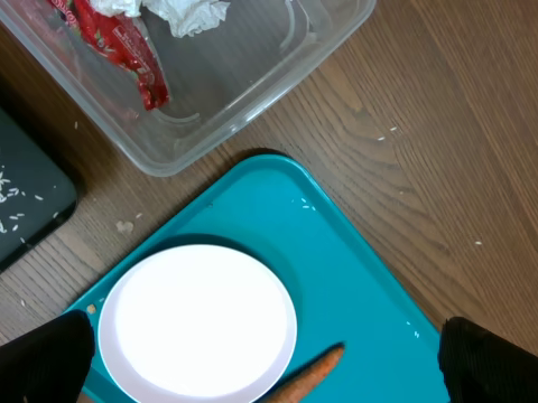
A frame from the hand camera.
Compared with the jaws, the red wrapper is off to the left.
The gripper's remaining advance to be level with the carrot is 194 mm.
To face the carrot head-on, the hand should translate 52 mm right and 253 mm down.
